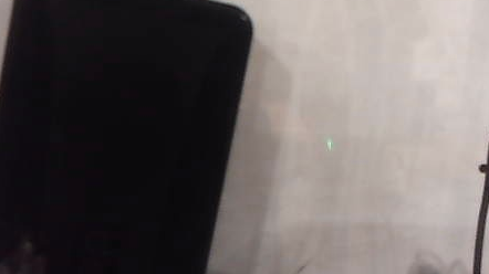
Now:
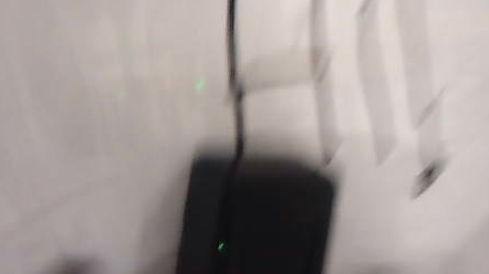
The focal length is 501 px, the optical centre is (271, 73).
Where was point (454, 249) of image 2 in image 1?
out of view
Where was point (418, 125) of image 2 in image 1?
out of view
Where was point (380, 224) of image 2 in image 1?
out of view
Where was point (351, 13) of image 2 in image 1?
out of view
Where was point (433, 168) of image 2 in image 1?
out of view
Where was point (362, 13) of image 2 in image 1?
out of view
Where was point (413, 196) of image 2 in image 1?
out of view
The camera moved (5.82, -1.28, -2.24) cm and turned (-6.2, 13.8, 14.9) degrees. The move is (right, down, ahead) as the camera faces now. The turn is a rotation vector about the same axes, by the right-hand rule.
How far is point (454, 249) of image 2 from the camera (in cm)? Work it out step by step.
Same point in image 1: out of view, so can't triangulate
Depth ≈ 26.1 cm
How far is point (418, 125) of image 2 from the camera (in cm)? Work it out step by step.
Same point in image 1: out of view, so can't triangulate
Depth ≈ 23.1 cm
